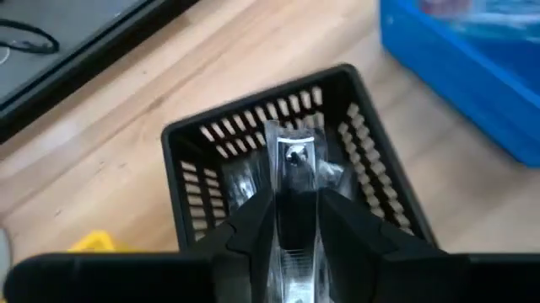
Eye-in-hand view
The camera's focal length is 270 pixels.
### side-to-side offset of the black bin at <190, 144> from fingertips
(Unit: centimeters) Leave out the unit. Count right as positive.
-5.9

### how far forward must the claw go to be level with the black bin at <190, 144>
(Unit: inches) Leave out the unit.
2.2

